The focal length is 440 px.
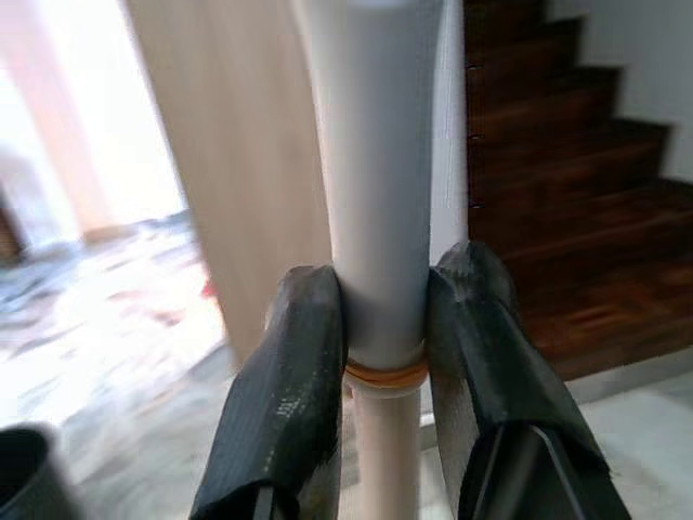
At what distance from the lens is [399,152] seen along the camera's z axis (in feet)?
0.241

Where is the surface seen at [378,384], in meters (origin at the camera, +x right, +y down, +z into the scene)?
(0.006, 0.028, 0.099)

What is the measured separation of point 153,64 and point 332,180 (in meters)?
1.106

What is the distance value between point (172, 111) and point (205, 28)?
200mm

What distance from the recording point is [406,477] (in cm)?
12.1

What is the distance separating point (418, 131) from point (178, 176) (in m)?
1.106

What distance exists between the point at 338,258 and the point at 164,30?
1.115 meters

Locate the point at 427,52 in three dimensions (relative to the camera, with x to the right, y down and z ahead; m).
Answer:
(0.012, -0.032, 0.069)

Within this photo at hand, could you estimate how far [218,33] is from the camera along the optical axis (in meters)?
1.003

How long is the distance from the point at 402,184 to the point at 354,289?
2.3cm

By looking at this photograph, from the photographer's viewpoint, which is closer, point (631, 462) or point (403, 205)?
point (403, 205)

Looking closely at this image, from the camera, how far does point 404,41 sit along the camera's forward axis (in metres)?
0.066

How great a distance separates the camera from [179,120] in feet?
3.408

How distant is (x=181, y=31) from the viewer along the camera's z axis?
3.256ft

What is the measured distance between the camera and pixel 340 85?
70 mm

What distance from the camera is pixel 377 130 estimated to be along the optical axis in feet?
0.232

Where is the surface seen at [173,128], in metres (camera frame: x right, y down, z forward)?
(-0.420, -0.308, 1.042)

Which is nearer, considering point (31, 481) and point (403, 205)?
point (403, 205)

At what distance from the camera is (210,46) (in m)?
1.007
